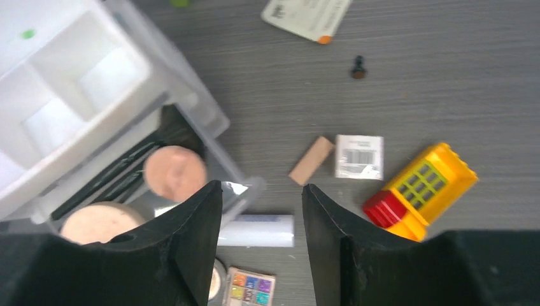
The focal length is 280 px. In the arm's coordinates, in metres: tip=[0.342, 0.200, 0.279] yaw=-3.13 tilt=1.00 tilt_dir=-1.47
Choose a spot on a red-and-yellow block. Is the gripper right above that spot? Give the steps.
Red-and-yellow block: at (435, 178)
Spot straight below the gripper: (288, 189)
Gap right in the picture ≈ 0.207 m
Gap up in the picture ≈ 0.014 m
Picture right, in the arm's axes = (cos(yaw), sin(yaw)) = (cos(-3.13), sin(-3.13)) = (-1.000, -0.012)
Picture up, in the arm's axes = (-sin(yaw), cos(yaw)) = (0.012, -1.000)
Move = gap right × picture right + gap up × picture up = 0.207 × (-1.000, -0.012) + 0.014 × (0.012, -1.000) = (-0.207, -0.016) m
Goal = tip + move = (0.342, 0.200) + (-0.207, -0.016) = (0.135, 0.184) m
Length of the move = √((-0.207)² + (-0.016)²) = 0.208 m
Lined up (within 0.02 m)? 0.208 ≥ 0.02, so no
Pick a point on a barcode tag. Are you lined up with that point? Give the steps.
Barcode tag: at (358, 149)
Spot straight below the gripper: (288, 189)
Gap right in the picture ≈ 0.095 m
Gap up in the picture ≈ 0.051 m
Picture right, in the arm's axes = (cos(yaw), sin(yaw)) = (cos(-3.13), sin(-3.13)) = (-1.000, -0.012)
Picture up, in the arm's axes = (-sin(yaw), cos(yaw)) = (0.012, -1.000)
Move = gap right × picture right + gap up × picture up = 0.095 × (-1.000, -0.012) + 0.051 × (0.012, -1.000) = (-0.094, -0.052) m
Goal = tip + move = (0.342, 0.200) + (-0.094, -0.052) = (0.248, 0.148) m
Length of the move = √((-0.094)² + (-0.052)²) = 0.107 m
Lined up (within 0.02 m)? 0.107 ≥ 0.02, so no
